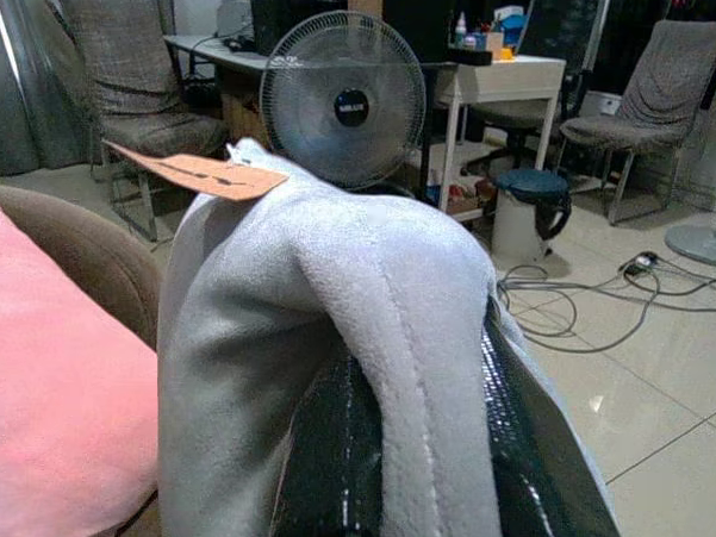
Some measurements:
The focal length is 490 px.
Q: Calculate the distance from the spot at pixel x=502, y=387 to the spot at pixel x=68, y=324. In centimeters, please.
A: 57.1 cm
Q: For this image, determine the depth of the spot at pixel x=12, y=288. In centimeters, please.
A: 52.5 cm
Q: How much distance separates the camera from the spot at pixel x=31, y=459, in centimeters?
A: 44.7 cm
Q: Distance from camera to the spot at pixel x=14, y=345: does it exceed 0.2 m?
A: yes
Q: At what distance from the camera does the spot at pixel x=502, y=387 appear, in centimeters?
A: 6.2 cm
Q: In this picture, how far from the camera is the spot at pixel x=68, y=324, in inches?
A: 20.8 in
